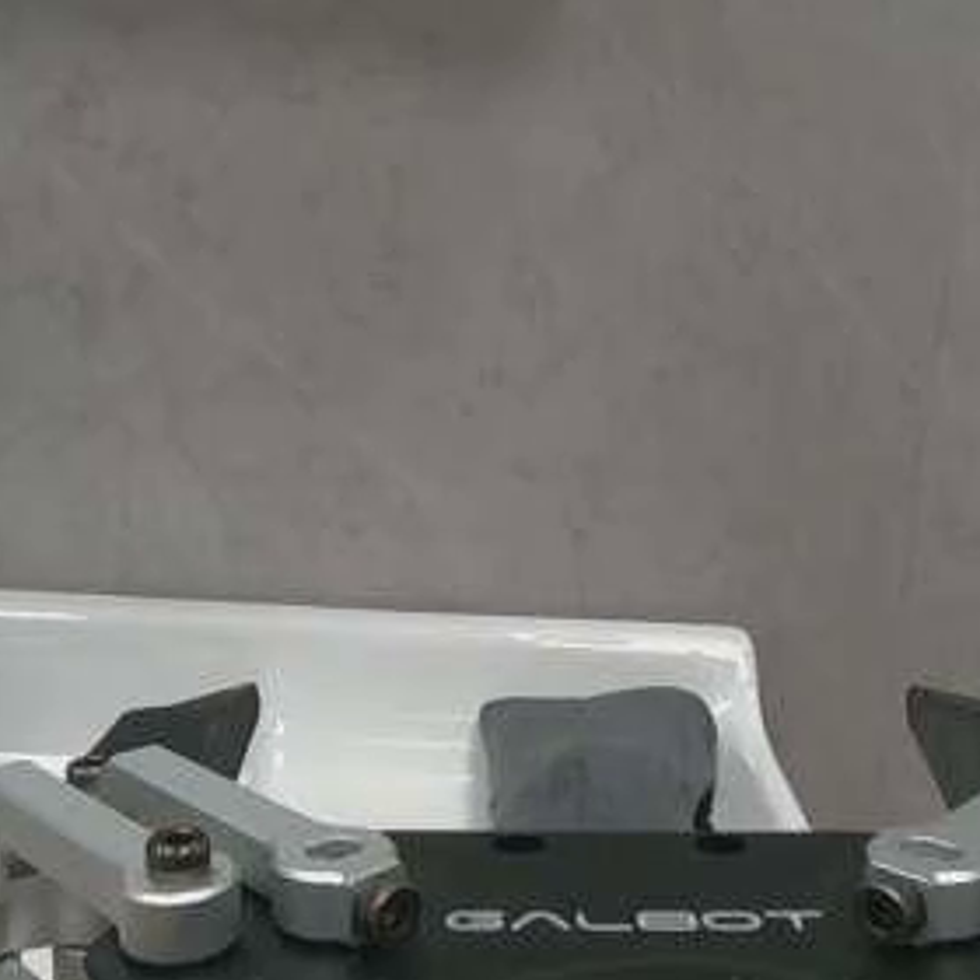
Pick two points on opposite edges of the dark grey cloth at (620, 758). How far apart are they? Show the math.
Actual size ≈ 9.1 cm
Endpoints: (488, 762), (716, 756)
Apparent size = √((716 − 488)² + (762 − 756)²) = 228 px
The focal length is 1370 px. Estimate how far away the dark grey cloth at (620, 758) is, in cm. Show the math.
Depth = focal length × actual size ÷ apparent size = 1370 × 9.1 ÷ 228 = 54.7 cm
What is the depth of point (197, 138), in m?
0.574
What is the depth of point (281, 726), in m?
0.594
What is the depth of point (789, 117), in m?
0.591
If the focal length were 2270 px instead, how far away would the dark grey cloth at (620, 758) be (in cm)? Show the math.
Depth = focal length × actual size ÷ apparent size = 2270 × 9.1 ÷ 228 = 90.6 cm
